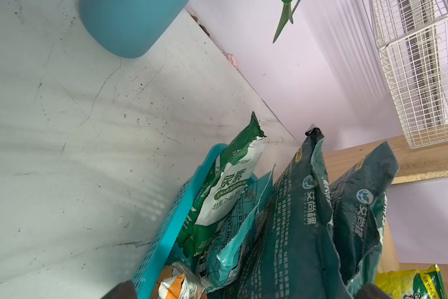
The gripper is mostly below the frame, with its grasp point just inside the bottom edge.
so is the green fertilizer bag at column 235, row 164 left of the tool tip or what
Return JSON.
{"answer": true}
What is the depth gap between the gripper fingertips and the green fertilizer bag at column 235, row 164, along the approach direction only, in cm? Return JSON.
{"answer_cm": 15.6}
